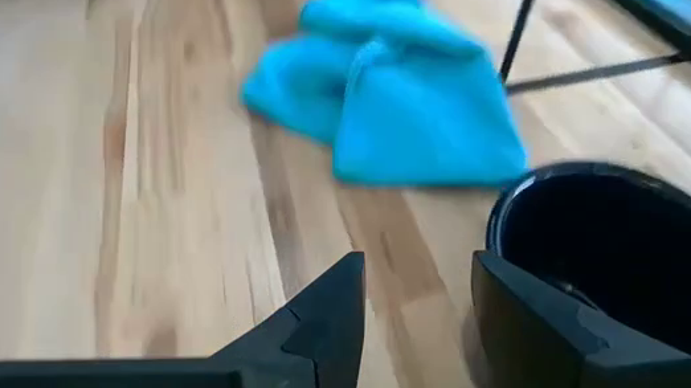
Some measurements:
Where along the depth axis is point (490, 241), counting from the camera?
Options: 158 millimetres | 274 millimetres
158 millimetres
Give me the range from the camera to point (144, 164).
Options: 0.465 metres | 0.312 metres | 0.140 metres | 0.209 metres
0.312 metres
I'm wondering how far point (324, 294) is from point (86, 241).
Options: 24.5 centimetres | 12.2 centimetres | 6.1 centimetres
24.5 centimetres
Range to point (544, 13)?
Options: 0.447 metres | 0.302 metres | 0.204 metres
0.447 metres
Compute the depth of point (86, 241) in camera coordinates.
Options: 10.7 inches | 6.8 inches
10.7 inches
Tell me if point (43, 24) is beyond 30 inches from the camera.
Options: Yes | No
No
